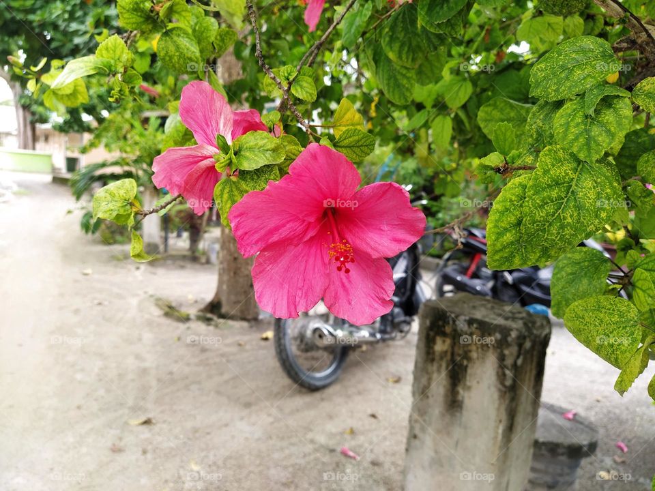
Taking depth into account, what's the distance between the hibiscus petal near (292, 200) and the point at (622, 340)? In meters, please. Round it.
0.23
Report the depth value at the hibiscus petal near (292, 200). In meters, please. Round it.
0.42
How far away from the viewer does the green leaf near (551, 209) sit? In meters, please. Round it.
0.39
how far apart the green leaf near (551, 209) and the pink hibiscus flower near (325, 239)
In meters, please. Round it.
0.14
